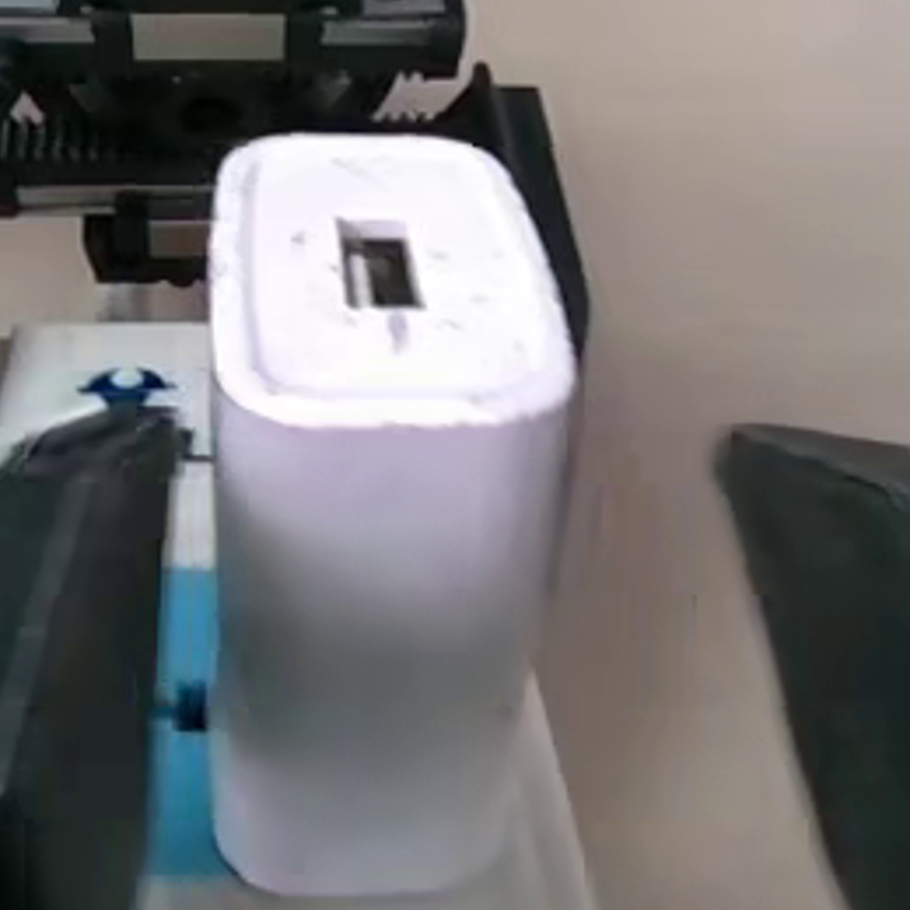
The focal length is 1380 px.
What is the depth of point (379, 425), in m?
0.088
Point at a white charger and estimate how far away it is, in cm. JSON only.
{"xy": [397, 369], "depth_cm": 9.1}
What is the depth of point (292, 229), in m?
0.104
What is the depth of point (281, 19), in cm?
15.8
